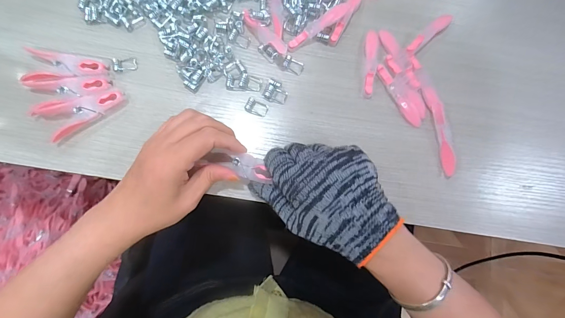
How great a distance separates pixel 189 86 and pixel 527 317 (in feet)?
4.435

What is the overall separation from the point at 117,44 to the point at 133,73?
37 millimetres

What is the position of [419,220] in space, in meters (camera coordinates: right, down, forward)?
(0.140, 0.063, 0.297)

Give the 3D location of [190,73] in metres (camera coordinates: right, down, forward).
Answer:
(-0.096, -0.089, 0.303)

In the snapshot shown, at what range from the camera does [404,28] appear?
33.5 cm

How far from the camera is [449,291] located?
0.244m

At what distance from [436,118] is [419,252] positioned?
0.478 feet

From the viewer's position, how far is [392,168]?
0.308 metres

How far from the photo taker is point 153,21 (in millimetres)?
315

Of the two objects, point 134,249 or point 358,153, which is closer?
point 358,153

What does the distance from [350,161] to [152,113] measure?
0.686 feet

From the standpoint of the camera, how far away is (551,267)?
103.1 centimetres

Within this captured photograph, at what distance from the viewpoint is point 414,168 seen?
309 millimetres

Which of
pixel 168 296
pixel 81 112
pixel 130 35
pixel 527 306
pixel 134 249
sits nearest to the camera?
pixel 81 112

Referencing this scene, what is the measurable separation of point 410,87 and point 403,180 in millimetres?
100

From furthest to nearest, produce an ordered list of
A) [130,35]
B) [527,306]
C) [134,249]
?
[527,306], [134,249], [130,35]

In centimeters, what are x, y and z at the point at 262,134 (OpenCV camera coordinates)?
(-2.0, -2.5, 30.2)

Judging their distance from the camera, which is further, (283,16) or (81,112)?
(283,16)

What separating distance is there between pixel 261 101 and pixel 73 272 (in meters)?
0.226

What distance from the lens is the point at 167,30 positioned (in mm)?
311

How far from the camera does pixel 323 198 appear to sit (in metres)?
0.233

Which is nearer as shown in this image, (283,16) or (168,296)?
(283,16)

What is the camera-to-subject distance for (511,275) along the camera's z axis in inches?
40.50
